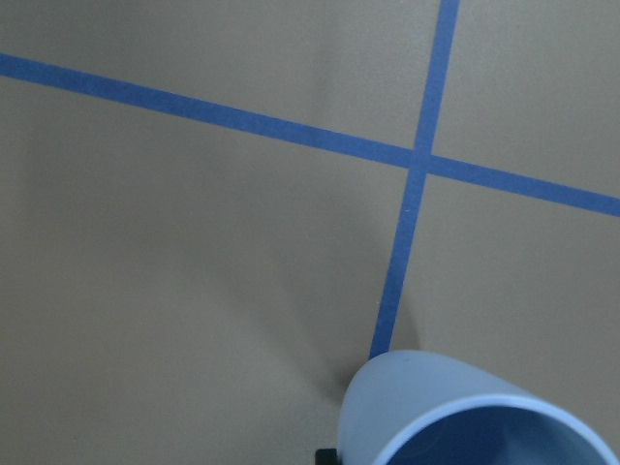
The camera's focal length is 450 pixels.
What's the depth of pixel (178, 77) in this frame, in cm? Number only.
21.4
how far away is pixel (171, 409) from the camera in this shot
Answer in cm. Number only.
22.4
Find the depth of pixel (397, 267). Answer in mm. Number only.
232
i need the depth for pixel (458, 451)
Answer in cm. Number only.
21.7
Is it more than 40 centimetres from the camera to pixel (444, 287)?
No.
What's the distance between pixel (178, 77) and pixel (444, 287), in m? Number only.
0.169
